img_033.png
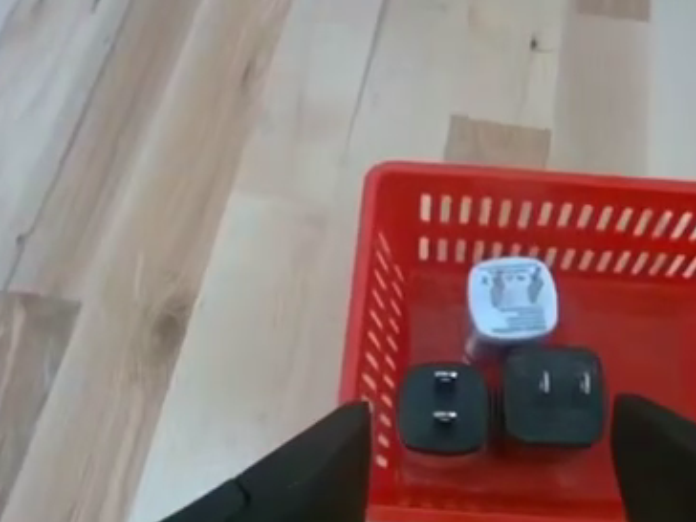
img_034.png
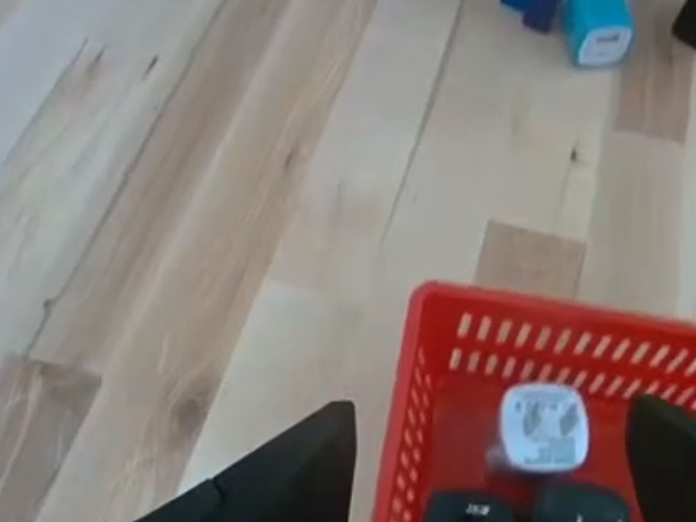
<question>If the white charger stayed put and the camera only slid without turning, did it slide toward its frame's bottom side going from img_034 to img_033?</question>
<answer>yes</answer>
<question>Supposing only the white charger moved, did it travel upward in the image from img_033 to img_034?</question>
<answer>no</answer>
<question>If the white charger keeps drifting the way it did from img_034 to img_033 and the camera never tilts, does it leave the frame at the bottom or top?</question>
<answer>top</answer>
